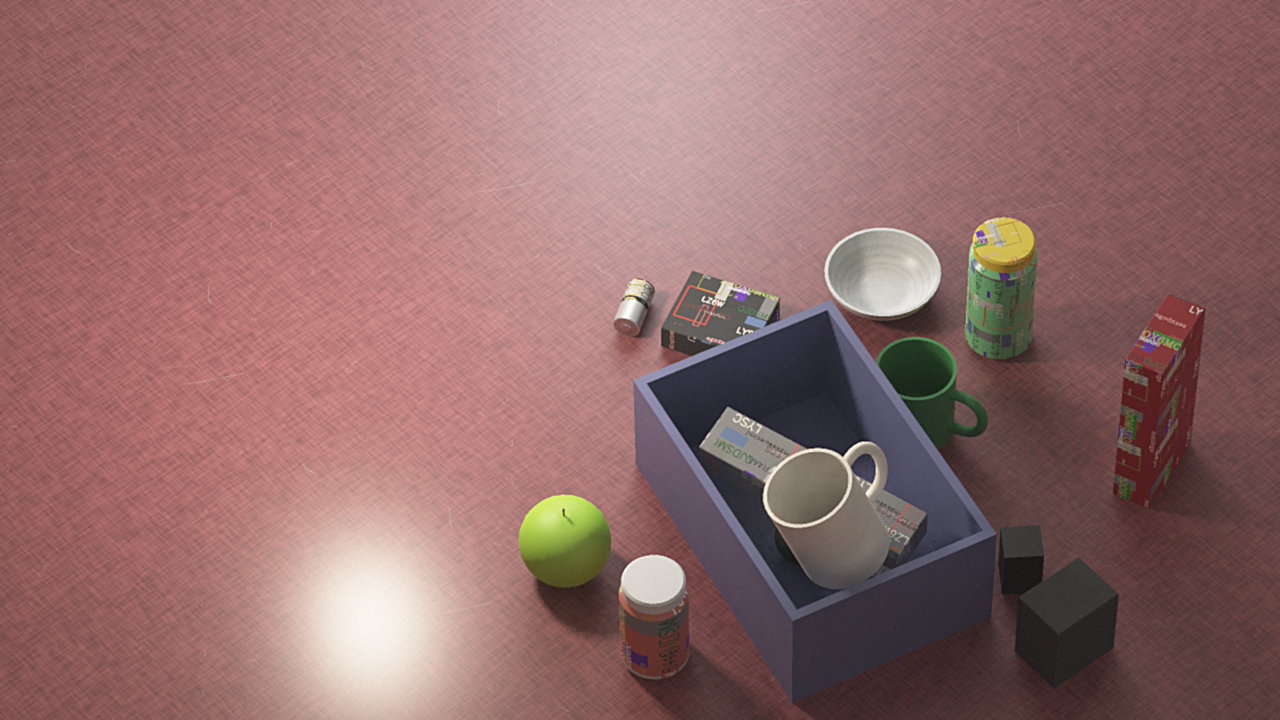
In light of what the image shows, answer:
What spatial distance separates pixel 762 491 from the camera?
14.222 feet

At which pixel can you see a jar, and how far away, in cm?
[1001,288], 443.7 cm

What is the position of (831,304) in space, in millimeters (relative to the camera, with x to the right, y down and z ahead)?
(172, -50, 4410)

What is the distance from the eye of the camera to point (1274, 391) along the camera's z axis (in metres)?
4.49

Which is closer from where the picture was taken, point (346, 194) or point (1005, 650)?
point (1005, 650)

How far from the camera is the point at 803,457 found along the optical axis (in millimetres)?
4226

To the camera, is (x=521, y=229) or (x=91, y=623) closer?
(x=91, y=623)

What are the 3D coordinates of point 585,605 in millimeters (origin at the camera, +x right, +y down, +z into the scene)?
(-48, 218, 4350)

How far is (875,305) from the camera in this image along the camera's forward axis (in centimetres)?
456.0

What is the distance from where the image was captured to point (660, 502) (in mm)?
4422

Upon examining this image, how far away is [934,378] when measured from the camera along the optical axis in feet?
14.66

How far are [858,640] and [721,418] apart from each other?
0.24 m

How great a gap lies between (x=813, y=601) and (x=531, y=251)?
488 mm

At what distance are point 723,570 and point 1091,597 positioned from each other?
32.6 centimetres

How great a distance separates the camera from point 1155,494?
4407 mm

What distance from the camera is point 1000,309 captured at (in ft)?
14.63

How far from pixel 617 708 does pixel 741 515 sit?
23.6cm

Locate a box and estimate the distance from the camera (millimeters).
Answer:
(1066, 622), 4230 millimeters
